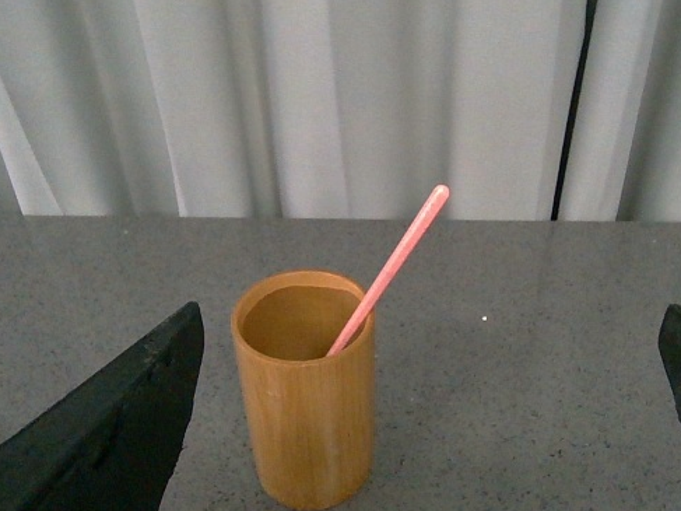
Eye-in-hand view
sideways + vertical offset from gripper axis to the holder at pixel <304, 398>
Left 0.05 m and down 0.17 m.
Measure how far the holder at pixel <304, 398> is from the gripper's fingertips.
Roughly 0.22 m.
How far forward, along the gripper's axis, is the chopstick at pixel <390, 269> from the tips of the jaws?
Approximately 0.16 m.
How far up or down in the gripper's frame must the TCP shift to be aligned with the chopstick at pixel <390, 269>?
Down 0.11 m.
